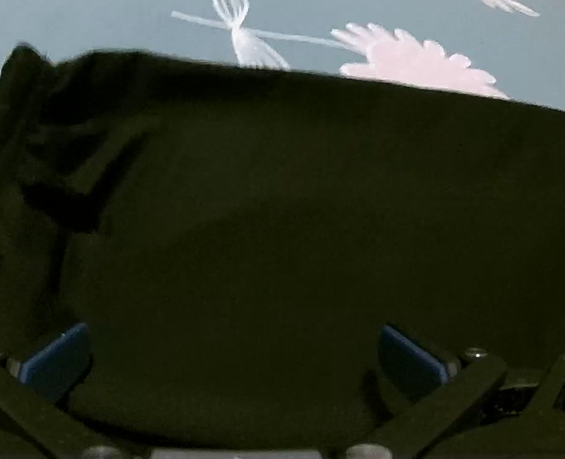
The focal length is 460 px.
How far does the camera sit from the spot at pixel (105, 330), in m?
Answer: 0.150 m, roughly.
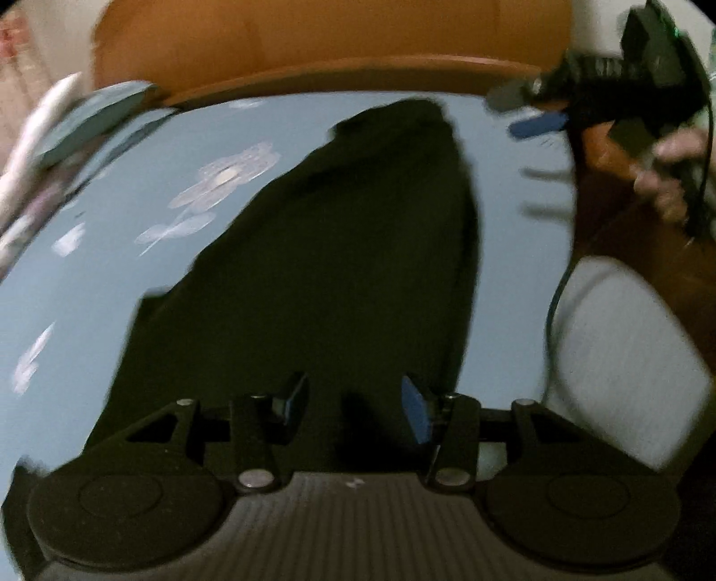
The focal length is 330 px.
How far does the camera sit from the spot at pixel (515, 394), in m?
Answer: 0.203 m, roughly.
